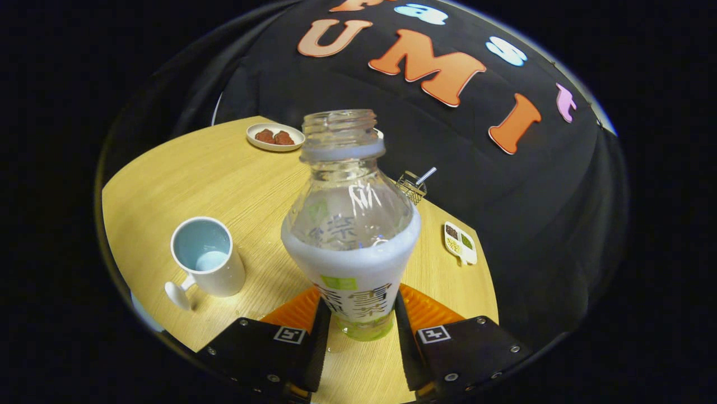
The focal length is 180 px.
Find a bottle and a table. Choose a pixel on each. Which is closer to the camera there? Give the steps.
Bottle: pixel (351, 224), depth ≈ 6.7 cm
Table: pixel (234, 173), depth ≈ 34.0 cm
Compare the depths: 6.7 < 34.0
Answer: bottle
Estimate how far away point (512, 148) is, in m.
0.47
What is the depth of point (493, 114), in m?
0.43
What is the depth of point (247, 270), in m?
0.20
